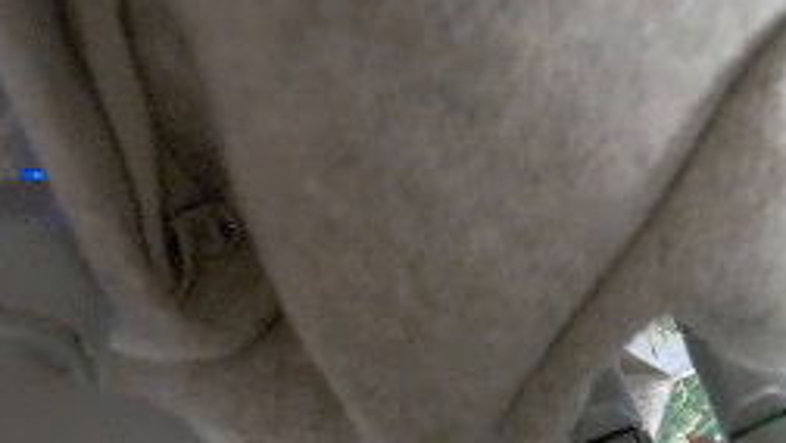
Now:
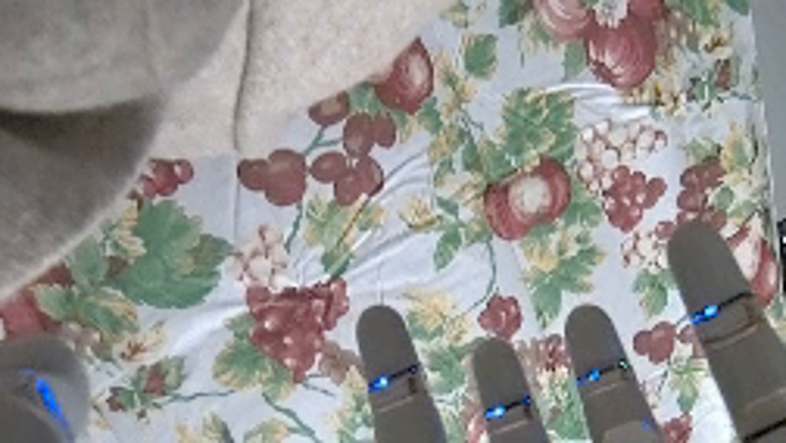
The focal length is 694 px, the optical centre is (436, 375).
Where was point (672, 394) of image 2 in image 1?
out of view
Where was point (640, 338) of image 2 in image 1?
out of view
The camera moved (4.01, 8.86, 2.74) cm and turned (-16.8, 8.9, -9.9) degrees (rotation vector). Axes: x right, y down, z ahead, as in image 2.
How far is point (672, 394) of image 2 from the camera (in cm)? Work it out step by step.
Same point in image 1: out of view, so can't triangulate
Estimated depth ≈ 75.4 cm
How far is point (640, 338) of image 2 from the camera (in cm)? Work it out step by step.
Same point in image 1: out of view, so can't triangulate
Estimated depth ≈ 72.8 cm
